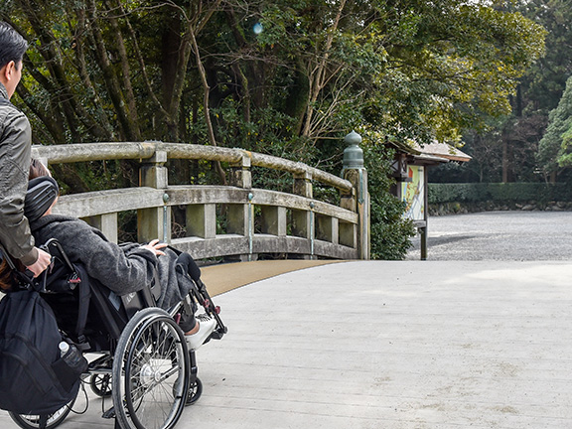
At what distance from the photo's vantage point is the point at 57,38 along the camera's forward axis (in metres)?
8.90

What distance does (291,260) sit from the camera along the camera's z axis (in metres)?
9.05

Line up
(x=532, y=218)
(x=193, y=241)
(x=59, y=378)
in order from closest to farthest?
(x=59, y=378)
(x=193, y=241)
(x=532, y=218)

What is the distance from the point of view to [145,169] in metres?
7.07

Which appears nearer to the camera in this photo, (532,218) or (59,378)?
(59,378)

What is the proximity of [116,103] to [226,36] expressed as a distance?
232 centimetres

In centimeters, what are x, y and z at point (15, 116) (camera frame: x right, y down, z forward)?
(-85, -31, 241)

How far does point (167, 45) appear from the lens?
11209 millimetres

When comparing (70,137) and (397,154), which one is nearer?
(70,137)

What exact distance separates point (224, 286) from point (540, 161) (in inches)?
1654

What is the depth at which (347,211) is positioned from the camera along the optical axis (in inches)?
440

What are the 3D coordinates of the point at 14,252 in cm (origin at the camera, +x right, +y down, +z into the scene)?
(-87, 12, 246)

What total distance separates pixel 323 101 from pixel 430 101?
7.28 ft

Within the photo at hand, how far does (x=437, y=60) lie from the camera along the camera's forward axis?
14.5m

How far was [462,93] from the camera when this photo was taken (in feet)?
48.7

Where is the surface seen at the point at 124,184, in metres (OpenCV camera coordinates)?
(-2.03, -0.38, 9.73)

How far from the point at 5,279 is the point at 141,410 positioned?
951 millimetres

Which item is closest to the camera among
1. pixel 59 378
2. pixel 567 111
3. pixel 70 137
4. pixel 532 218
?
pixel 59 378

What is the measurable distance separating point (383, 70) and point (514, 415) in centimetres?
925

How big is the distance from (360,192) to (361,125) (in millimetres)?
1866

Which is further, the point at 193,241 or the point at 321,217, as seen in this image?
the point at 321,217

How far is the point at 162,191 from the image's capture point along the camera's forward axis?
7067 mm

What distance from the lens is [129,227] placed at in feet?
33.3
